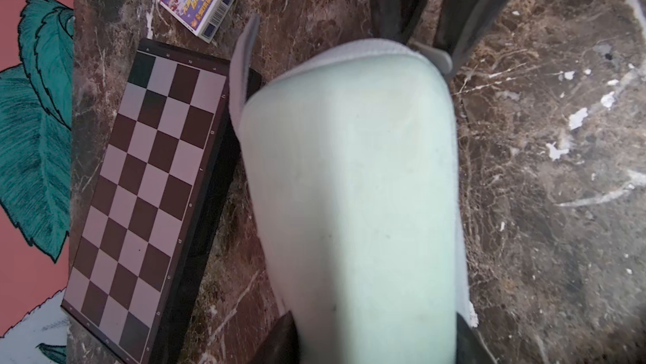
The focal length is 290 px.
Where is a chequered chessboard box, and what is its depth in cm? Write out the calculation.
Pixel: (167, 167)
Edge pixels: (112, 351), (201, 54)
Span in pixels = sqrt((201 - 112)^2 + (351 - 54)^2) = 310 px
Actual span ≈ 27.9 cm
Distance = focal length * actual span / span in pixels = 290 * 27.9 / 310 = 26.1 cm
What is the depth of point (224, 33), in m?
0.310
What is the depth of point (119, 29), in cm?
37.0
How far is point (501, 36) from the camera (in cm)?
21.7
